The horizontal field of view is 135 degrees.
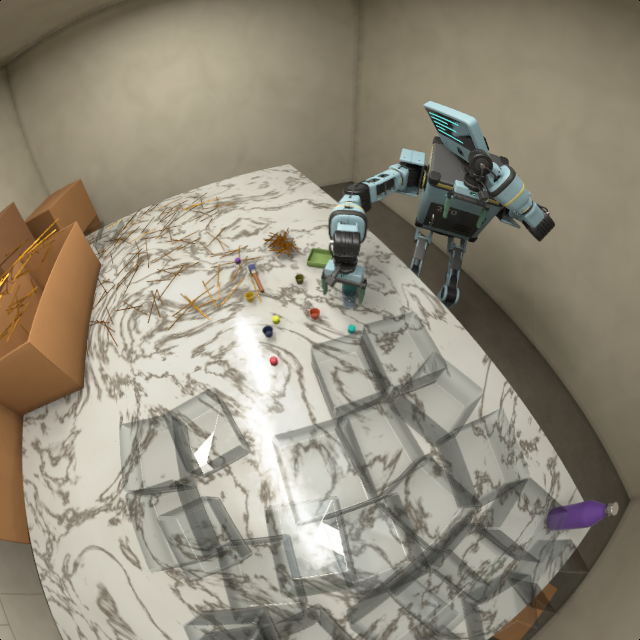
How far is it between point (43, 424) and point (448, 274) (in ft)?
6.771

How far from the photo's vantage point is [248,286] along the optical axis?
3.227 feet

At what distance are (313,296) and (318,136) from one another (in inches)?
101.43

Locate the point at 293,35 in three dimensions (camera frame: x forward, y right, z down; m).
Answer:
(1.570, -0.253, -2.718)

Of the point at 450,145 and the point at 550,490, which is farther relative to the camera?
the point at 450,145

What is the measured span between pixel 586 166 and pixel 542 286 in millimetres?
899

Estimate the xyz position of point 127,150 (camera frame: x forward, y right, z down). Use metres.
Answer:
(1.764, -1.818, -1.600)

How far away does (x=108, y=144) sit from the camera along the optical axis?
160.8 cm

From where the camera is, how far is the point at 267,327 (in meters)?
0.838

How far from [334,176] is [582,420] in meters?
3.603

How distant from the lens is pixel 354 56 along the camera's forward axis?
1928 millimetres

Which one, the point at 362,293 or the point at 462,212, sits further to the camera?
the point at 462,212

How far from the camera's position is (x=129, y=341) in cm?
83.1

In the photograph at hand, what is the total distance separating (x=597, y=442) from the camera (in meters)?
1.113

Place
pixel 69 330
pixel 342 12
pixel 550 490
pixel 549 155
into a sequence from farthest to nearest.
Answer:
pixel 342 12
pixel 549 155
pixel 69 330
pixel 550 490

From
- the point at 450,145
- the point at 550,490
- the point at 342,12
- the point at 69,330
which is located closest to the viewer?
the point at 550,490

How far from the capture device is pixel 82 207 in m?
1.454

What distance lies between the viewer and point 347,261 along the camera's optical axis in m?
0.742

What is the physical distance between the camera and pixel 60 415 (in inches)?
24.65

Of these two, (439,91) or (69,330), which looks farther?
(439,91)

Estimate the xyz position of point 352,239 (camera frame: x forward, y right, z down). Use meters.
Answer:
(0.683, 0.084, -0.209)

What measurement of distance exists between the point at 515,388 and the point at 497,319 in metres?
0.594

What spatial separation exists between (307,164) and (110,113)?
2.230 meters
